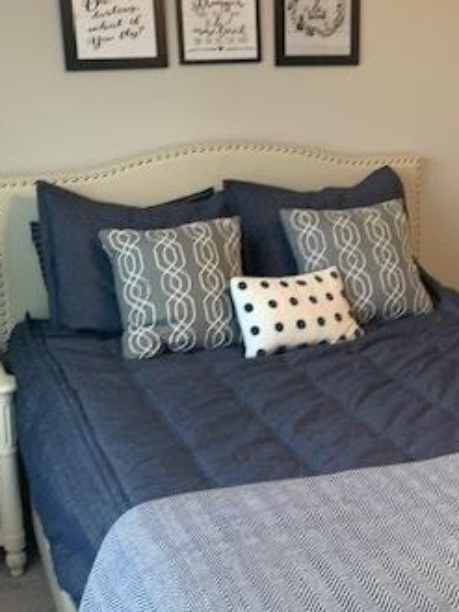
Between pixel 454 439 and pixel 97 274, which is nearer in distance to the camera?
pixel 454 439

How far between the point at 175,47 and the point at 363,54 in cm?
71

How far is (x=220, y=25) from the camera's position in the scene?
2857 millimetres

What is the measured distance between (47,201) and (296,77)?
1010mm

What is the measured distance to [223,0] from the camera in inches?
112

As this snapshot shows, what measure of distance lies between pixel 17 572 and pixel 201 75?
166 cm

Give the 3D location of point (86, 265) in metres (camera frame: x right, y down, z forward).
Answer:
(-0.42, -0.12, 2.57)

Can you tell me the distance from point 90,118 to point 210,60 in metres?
0.45

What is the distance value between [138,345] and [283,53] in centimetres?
121

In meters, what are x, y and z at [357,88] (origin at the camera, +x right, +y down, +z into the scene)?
(0.47, -0.80, 3.08)

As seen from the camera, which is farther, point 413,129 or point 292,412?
point 413,129

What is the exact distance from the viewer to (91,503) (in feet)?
5.61

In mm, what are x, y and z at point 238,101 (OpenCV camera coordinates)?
(33, -712, 2954)

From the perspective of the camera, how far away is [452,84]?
320cm

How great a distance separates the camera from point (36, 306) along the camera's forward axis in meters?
2.81

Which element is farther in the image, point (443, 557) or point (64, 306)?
point (64, 306)

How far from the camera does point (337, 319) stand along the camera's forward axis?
2.46 metres

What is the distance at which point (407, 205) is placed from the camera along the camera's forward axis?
3.17 m

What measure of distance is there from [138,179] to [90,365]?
75 centimetres

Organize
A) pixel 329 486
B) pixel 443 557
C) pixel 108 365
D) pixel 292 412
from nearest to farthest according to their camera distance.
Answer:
pixel 443 557 → pixel 329 486 → pixel 292 412 → pixel 108 365

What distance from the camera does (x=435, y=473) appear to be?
164cm

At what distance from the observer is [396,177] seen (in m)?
2.99

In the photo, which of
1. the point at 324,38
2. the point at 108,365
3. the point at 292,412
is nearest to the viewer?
the point at 292,412
